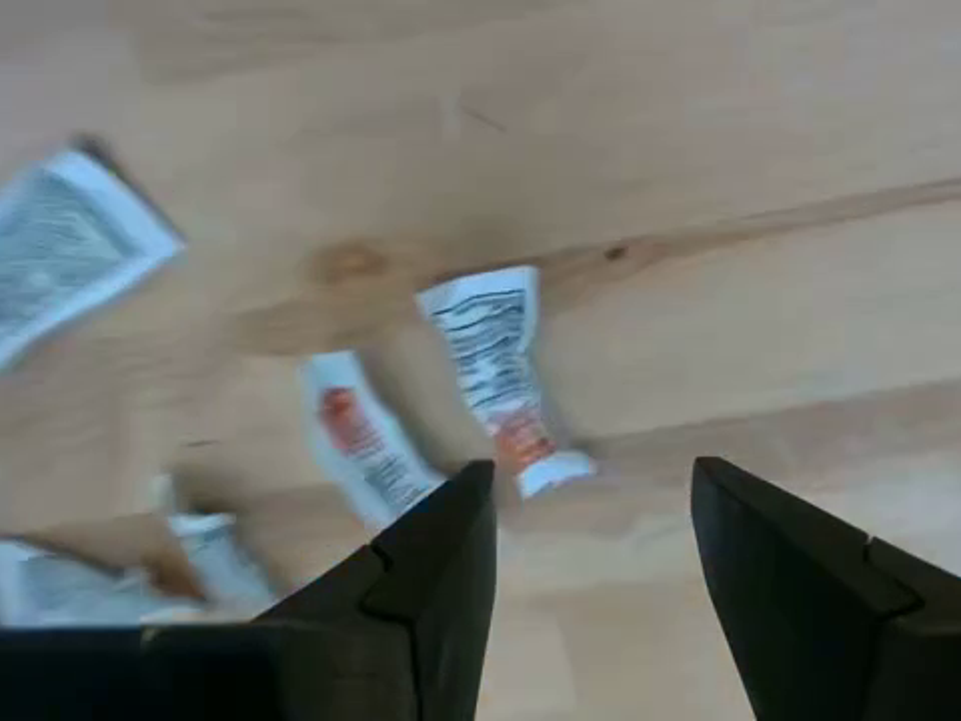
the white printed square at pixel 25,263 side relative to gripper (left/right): Left
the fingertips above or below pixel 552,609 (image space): Above
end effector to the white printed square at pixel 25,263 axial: 4 cm
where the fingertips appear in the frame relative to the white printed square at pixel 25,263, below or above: Below
